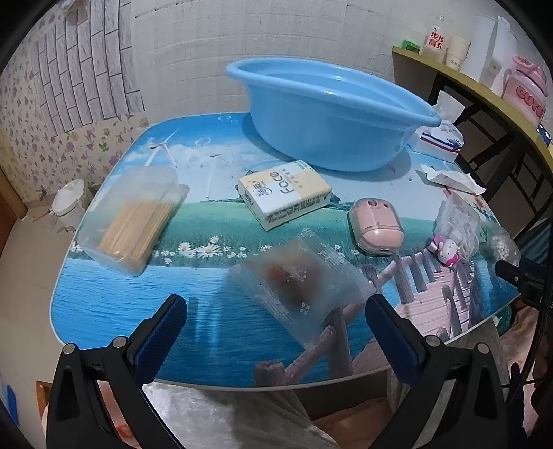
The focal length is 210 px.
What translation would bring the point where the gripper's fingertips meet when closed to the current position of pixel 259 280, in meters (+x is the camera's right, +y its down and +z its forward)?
(-0.011, -0.005, 0.003)

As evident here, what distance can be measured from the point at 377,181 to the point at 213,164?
0.18 metres

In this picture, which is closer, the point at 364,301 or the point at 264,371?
the point at 264,371

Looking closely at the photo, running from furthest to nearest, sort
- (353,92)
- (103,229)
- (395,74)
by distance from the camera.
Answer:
(395,74) > (353,92) > (103,229)

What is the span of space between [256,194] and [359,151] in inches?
4.09

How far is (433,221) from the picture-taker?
186 millimetres

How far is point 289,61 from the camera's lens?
0.25 metres

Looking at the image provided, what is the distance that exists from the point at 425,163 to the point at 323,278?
287 mm

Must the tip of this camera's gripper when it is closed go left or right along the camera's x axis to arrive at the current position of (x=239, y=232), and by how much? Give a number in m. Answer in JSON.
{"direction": "left", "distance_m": 0.027}

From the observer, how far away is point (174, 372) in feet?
0.31

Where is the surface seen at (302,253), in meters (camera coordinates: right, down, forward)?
(0.018, 0.013, 0.147)

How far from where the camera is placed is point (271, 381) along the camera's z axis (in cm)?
9.8

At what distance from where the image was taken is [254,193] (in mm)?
155

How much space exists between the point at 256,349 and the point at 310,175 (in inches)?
5.35

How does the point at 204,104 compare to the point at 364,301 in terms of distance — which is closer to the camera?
the point at 364,301

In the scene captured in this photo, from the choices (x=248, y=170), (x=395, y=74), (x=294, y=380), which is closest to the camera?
(x=294, y=380)

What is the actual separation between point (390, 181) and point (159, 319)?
0.833 feet

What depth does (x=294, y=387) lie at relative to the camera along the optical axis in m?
0.10

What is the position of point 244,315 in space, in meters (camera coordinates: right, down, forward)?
(-0.019, 0.049, 0.122)

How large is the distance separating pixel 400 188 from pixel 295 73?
0.778 feet

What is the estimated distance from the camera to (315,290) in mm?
132

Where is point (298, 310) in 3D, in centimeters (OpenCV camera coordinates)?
(1.3, 4.7, 12.4)

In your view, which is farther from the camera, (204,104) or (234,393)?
(204,104)

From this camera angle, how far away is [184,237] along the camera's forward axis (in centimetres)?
15.3

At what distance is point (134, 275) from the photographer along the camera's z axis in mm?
129

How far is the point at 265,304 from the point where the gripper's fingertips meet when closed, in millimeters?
12

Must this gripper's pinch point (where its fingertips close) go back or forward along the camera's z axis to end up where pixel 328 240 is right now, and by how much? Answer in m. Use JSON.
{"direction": "forward", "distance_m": 0.029}
